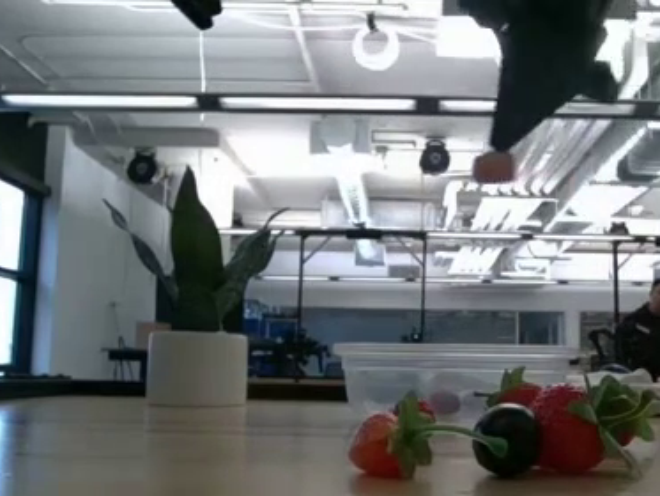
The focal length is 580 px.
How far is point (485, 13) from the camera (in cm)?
44.2
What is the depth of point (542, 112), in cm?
41.2
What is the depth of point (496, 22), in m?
0.453
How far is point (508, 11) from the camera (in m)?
0.434
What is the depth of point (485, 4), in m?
0.429
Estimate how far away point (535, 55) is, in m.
0.394
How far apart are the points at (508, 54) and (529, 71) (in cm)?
1.9
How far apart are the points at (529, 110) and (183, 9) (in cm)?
26.4
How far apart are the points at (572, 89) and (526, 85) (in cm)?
3.7
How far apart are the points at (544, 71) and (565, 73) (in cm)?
1.6
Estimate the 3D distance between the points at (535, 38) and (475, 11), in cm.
9.1
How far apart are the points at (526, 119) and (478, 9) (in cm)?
10.3
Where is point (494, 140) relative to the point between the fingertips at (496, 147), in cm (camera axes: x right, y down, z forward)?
-0.2, -0.4, -0.4
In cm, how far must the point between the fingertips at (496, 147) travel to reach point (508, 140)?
1.1
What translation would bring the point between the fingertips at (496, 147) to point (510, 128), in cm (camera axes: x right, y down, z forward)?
0.8, -1.0, -1.4
